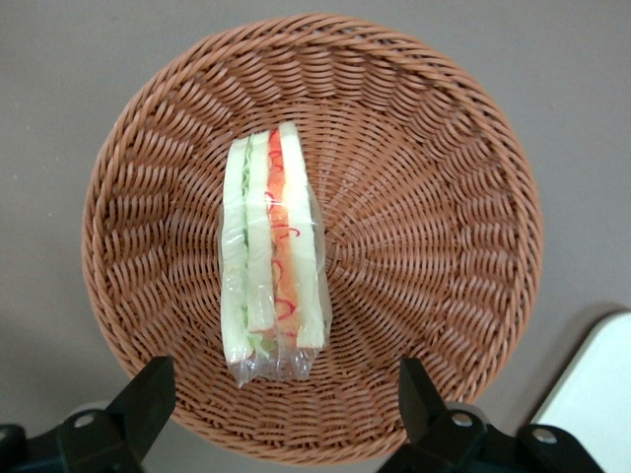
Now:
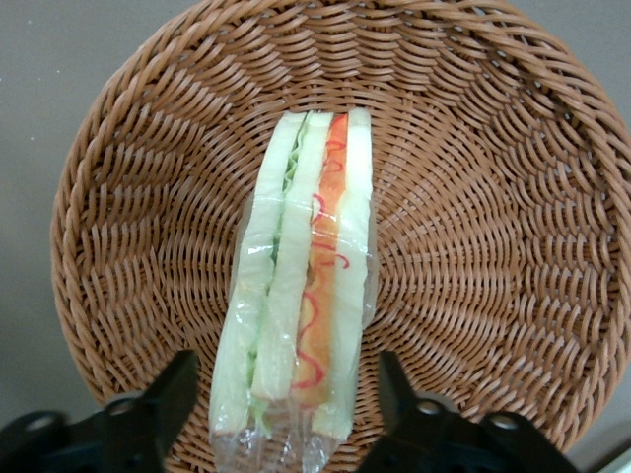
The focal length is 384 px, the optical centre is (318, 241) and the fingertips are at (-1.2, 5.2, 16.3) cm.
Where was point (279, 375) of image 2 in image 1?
[264, 313]
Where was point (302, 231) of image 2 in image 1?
[262, 219]
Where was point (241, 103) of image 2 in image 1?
[200, 143]
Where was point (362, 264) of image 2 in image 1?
[309, 230]
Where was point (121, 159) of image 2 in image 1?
[122, 208]
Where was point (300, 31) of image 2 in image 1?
[226, 79]
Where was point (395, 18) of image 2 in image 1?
[290, 51]
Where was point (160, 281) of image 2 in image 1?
[175, 297]
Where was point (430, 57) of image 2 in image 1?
[327, 70]
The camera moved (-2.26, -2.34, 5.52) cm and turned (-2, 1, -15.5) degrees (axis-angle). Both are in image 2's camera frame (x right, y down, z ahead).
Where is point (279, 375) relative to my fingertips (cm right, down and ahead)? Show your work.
Match in image 1: (264, 313)
Lens distortion: small
With the camera's turn undone = (264, 313) rotated by (2, -1, 15.5) degrees = (242, 282)
Disparity in y = 282 - 375 = -93 px
Pixels from centre = 282 - 241 = 41 px
Depth = (focal length * move down - pixels from centre * move ahead) / disparity = (384 * (-2.34) - 41 * 5.52) / (-93) = (-898.56 - 226.32) / (-93) = -1124.88 / (-93) = 12.1 cm
Right of the camera = (x - centre x) * depth / focal length = (279 - 318) * 12.1 / 384 = -1.2 cm
Down from the camera = (y - centre y) * depth / focal length = (375 - 241) * 12.1 / 384 = 4.2 cm
Offset = (right, down, depth) - fingertips = (-1.2, 4.2, 12.1) - (-1.2, 5.2, 16.3) = (0.0, -1.0, -4.2) cm
If I closed now, would that point be between the fingertips? maybe
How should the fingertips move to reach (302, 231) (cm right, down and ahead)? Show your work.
Match in image 1: (262, 219)
Lens distortion: small
With the camera's turn undone = (262, 219) rotated by (2, -1, 15.5) degrees = (265, 190)
Disparity in y = 190 - 231 = -41 px
Pixels from centre = 190 - 241 = -51 px
Depth = (focal length * move down - pixels from centre * move ahead) / disparity = (384 * (-2.34) - (-51) * 5.52) / (-41) = (-898.56 - (-281.52)) / (-41) = -617.04 / (-41) = 15.0 cm
Right of the camera = (x - centre x) * depth / focal length = (302 - 318) * 15.0 / 384 = -0.6 cm
Down from the camera = (y - centre y) * depth / focal length = (231 - 241) * 15.0 / 384 = -0.4 cm
Offset = (right, down, depth) - fingertips = (-0.6, -0.4, 15.0) - (-1.2, 5.2, 16.3) = (0.6, -5.6, -1.3) cm
If I closed now, would that point be between the fingertips? no
